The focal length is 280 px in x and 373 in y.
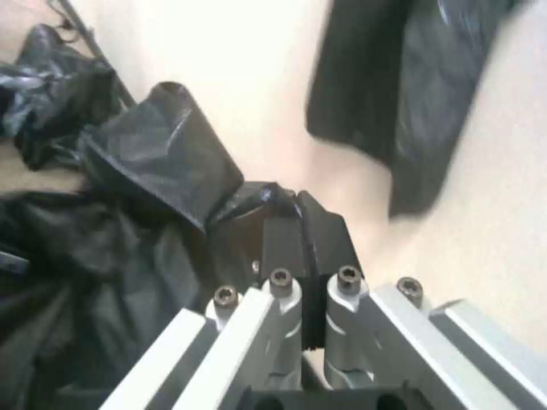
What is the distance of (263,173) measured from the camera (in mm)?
588

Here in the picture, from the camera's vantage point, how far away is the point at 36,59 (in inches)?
25.90

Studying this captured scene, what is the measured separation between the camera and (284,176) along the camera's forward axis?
1.822ft
